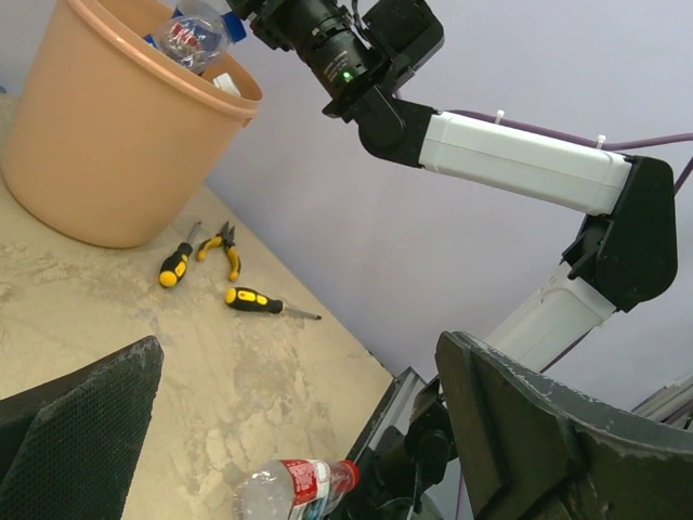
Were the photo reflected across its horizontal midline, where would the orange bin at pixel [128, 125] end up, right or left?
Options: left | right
left
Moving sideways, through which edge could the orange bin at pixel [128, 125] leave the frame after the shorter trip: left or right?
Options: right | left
left
